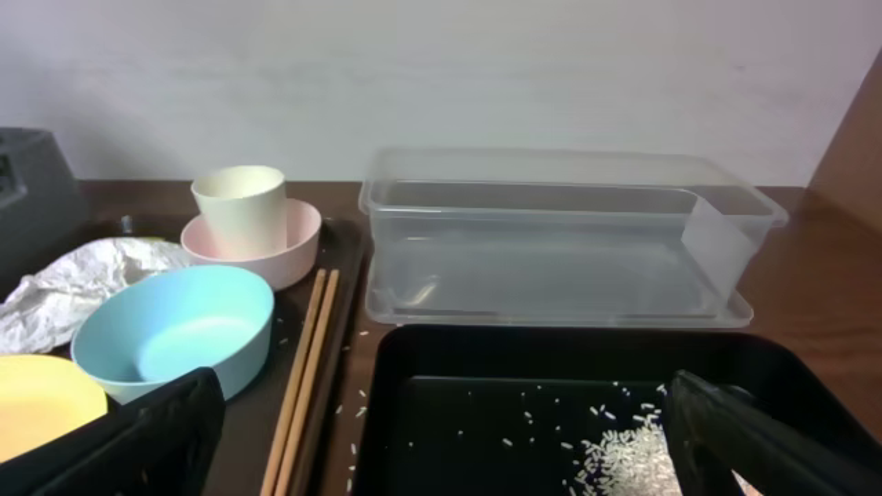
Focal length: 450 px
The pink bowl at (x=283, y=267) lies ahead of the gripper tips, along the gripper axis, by twenty-seven centimetres.
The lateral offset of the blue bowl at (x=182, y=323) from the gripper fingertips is twenty centimetres to the left.
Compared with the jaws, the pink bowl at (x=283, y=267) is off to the left.
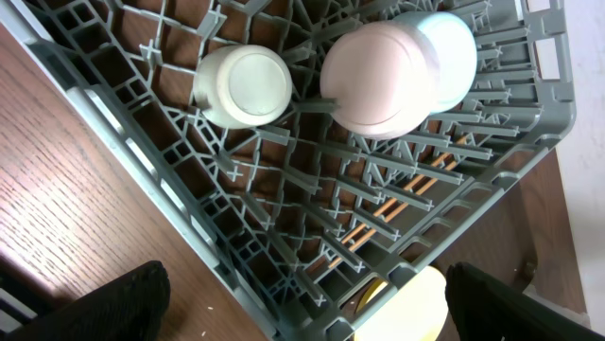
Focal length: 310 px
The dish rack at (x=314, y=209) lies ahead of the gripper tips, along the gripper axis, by twenty-four centimetres.
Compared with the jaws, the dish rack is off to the right.
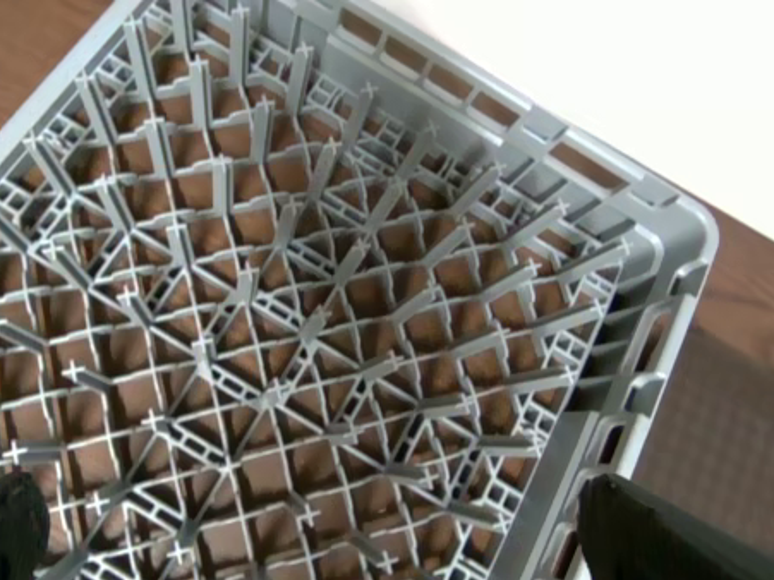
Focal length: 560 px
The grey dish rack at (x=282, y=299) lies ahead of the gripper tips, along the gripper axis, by thirty-two centimetres.
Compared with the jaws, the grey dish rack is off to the left.
